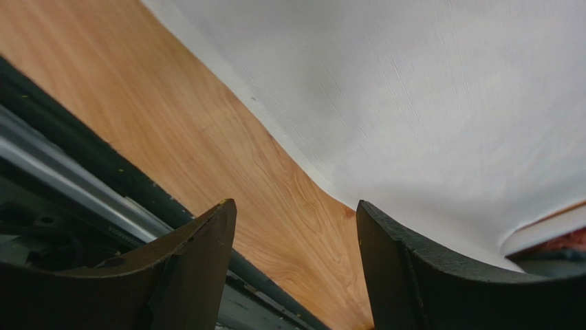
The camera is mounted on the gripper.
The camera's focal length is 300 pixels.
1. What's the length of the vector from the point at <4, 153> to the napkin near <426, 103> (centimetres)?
25.8
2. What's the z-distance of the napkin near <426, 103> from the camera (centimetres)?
20.9
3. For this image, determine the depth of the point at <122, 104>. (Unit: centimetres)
15.8
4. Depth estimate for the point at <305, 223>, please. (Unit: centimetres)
28.3
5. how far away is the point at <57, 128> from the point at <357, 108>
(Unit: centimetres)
18.7
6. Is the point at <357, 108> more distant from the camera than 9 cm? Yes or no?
Yes
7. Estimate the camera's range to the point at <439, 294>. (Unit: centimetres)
6.3
